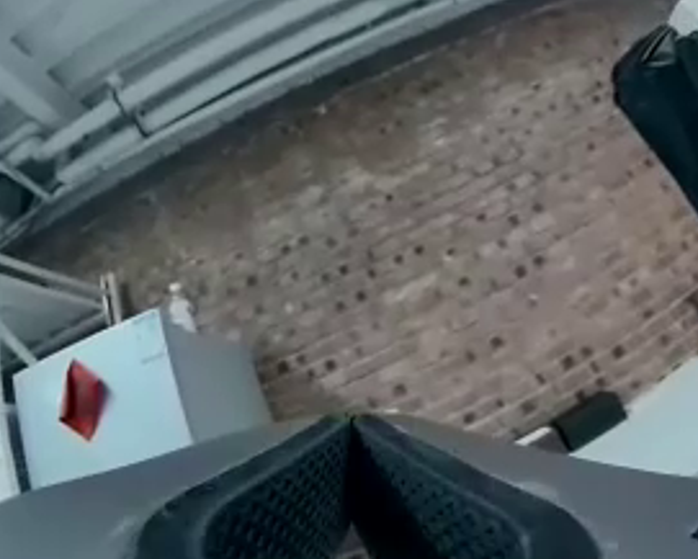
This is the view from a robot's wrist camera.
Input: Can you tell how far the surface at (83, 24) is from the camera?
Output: It's about 1.21 m away.
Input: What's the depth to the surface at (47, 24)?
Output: Roughly 1.13 m.
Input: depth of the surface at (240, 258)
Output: 1.49 m or so.
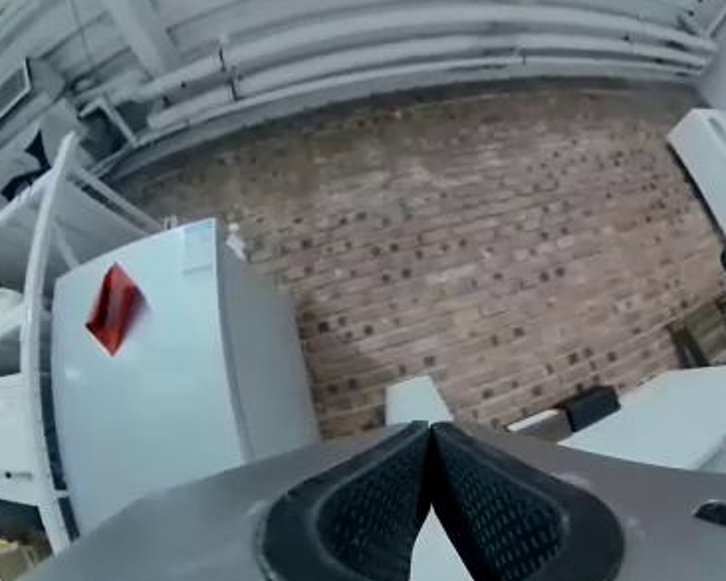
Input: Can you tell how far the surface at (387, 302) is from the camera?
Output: It's about 1.12 m away.
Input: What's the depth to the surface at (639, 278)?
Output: Roughly 0.98 m.
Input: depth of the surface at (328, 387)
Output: 1.07 m or so.
